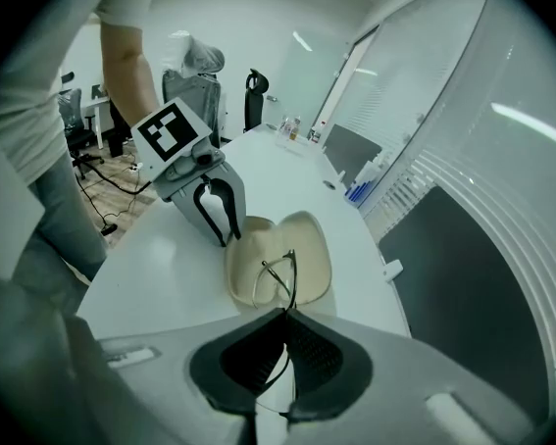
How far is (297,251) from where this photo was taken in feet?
0.797

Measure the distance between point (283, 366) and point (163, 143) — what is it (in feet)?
1.010

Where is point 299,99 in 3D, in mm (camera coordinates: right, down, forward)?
(315, -1986, 2002)

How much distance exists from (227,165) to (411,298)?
0.468m

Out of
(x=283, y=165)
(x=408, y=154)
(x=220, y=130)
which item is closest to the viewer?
(x=408, y=154)

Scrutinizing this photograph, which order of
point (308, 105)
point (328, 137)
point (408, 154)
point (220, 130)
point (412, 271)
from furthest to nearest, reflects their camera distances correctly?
1. point (308, 105)
2. point (328, 137)
3. point (220, 130)
4. point (408, 154)
5. point (412, 271)

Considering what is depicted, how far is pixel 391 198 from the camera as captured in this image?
436mm

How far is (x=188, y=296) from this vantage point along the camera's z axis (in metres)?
0.174

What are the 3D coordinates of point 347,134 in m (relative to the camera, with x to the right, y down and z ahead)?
(0.433, -0.567, 0.815)

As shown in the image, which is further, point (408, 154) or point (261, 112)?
point (261, 112)

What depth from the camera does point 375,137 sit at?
591 millimetres

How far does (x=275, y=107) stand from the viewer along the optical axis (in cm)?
214.9

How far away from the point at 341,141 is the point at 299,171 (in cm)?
50.5

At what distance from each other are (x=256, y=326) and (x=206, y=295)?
0.480 feet

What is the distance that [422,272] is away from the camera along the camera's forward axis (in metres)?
0.239

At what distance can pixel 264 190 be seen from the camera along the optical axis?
42.7cm

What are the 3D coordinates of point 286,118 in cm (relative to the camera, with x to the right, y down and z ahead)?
(4.2, -57.7, 72.9)

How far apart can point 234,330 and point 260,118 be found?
4.881 feet

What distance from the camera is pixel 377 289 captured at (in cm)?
28.9

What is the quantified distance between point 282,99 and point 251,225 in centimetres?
268.8

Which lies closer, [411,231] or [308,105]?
[411,231]

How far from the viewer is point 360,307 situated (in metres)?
0.242

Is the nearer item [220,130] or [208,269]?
[208,269]
